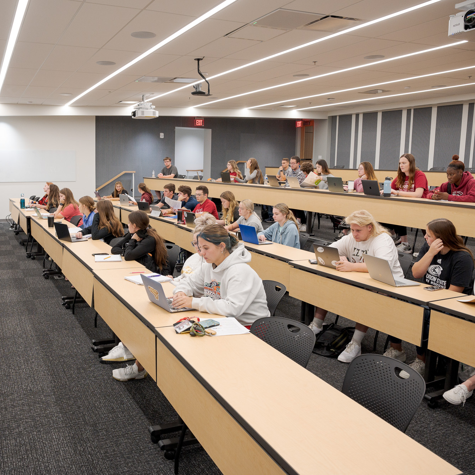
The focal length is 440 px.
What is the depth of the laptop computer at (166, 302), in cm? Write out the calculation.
Endpoints: (140, 275), (185, 310)
Physical size ≈ 36.0 cm
Size in pixels = √((185 − 140)² + (310 − 275)²) = 57 px
Depth = focal length × physical size ÷ size in pixels = 440 × 36.0 ÷ 57 = 277.9 cm
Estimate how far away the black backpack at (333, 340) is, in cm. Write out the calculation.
Endpoints: (339, 325), (327, 357)
Physical size ≈ 30.3 cm
Size in pixels = √((339 − 327)² + (357 − 325)²) = 34 px
Depth = focal length × physical size ÷ size in pixels = 440 × 30.3 ÷ 34 = 392.1 cm
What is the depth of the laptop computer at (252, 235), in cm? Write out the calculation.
Endpoints: (241, 236), (272, 242)
Physical size ≈ 36.5 cm
Size in pixels = √((272 − 241)² + (242 − 236)²) = 32 px
Depth = focal length × physical size ÷ size in pixels = 440 × 36.5 ÷ 32 = 501.9 cm
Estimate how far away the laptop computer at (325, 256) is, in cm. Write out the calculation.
Endpoints: (314, 253), (340, 258)
Physical size ≈ 23.0 cm
Size in pixels = √((340 − 314)² + (258 − 253)²) = 26 px
Depth = focal length × physical size ÷ size in pixels = 440 × 23.0 ÷ 26 = 389.2 cm
